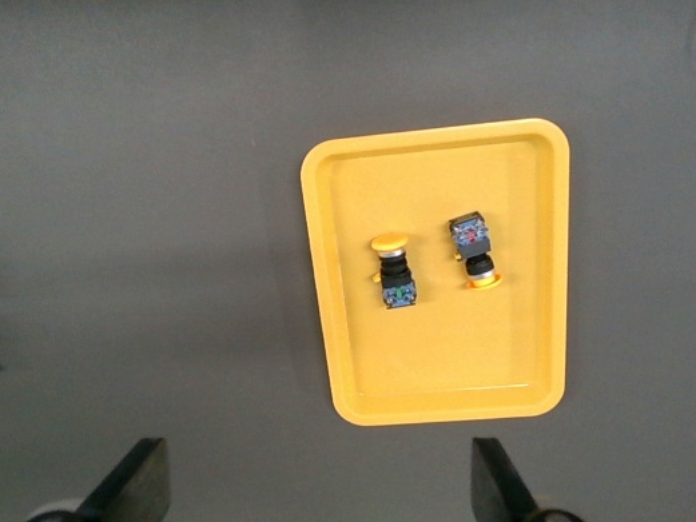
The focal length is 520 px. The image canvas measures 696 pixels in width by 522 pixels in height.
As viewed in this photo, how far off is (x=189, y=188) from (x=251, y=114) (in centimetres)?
10.9

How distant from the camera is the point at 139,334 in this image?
2.068ft

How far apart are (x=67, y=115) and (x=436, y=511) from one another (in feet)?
2.165

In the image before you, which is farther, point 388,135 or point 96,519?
point 388,135

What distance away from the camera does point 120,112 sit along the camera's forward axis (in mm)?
552

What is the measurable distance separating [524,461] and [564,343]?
18.3 centimetres

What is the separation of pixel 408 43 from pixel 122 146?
322 millimetres

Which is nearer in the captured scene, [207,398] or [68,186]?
[68,186]

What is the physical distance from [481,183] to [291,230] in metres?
0.210

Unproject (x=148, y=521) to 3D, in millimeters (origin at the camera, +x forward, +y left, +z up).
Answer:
(135, 53, -69)

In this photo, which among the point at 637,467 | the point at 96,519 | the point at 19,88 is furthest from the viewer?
the point at 637,467

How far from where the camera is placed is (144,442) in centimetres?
14.6

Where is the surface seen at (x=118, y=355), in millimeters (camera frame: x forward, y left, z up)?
(642, 288, -119)

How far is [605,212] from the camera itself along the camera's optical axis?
548 millimetres

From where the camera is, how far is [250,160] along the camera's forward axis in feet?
1.829

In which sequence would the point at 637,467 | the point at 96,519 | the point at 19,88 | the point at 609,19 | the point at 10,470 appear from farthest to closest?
the point at 10,470 > the point at 637,467 > the point at 19,88 > the point at 609,19 > the point at 96,519

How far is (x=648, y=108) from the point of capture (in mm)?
514

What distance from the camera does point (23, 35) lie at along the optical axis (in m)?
0.535

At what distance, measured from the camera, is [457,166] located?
542 millimetres

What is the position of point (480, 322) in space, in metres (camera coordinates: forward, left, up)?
(0.593, -0.152, -0.071)

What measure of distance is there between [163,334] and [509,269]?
41.6cm

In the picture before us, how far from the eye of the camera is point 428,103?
527mm
